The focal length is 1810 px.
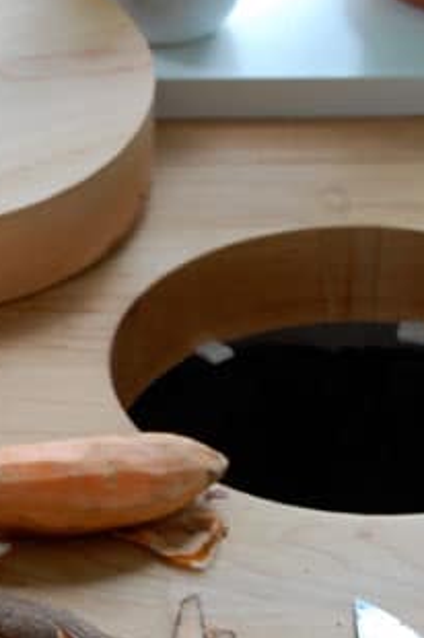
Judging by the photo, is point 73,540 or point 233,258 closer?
point 73,540

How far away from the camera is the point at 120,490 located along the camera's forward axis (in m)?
0.77

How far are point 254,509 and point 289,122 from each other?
1.04 feet

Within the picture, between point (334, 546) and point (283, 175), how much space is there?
0.29 metres

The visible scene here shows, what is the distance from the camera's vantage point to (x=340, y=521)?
0.79 meters

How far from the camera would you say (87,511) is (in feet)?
2.52

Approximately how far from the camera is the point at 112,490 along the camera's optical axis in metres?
0.77

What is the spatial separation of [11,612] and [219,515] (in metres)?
0.11

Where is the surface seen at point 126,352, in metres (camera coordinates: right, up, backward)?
(-0.04, -0.02, -0.93)

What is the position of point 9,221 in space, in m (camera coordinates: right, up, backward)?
(-0.10, 0.05, -0.87)

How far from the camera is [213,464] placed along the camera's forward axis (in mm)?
787

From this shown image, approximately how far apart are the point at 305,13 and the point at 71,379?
1.14ft

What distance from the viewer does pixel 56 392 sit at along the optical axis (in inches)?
33.4

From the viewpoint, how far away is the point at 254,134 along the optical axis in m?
1.03

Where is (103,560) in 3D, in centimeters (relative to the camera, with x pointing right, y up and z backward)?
(-5, -10, -77)

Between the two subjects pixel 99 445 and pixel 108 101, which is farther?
pixel 108 101

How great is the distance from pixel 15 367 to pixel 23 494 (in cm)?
11

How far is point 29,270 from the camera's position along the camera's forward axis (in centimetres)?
90

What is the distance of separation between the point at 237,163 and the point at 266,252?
0.22 feet

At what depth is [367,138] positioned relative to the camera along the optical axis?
103 cm
